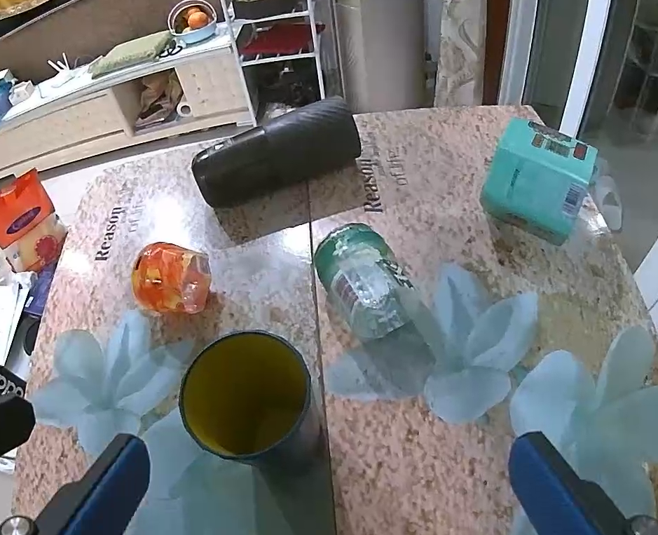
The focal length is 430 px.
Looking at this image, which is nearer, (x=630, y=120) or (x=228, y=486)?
(x=228, y=486)

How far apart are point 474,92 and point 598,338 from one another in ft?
4.651

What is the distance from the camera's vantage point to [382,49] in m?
1.506

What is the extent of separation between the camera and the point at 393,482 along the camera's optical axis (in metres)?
0.289

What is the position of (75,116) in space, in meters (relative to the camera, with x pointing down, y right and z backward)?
(-0.753, -1.198, -1.708)

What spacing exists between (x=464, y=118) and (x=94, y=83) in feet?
5.692

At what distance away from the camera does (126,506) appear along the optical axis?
87 mm

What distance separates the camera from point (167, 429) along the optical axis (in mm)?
333

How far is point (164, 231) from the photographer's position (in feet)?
1.557

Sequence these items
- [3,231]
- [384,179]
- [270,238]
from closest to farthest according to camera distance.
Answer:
[270,238] < [384,179] < [3,231]

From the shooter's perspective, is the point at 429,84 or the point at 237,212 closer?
the point at 237,212

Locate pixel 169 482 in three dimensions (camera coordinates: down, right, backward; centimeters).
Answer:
(17.4, -13.2, -30.5)

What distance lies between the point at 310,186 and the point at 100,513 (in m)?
0.435

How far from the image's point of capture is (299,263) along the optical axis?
0.420 meters

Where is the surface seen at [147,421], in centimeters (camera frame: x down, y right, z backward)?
(13.3, -16.1, -33.9)

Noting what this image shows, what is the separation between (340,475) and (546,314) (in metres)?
0.230

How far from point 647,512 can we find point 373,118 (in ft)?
1.776

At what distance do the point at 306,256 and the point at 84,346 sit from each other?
0.829ft

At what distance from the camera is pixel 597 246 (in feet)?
1.292

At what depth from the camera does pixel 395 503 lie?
0.916 feet

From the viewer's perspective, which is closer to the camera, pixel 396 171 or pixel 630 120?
pixel 396 171

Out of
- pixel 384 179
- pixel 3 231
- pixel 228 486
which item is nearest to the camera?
pixel 228 486

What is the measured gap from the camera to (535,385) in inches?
12.53
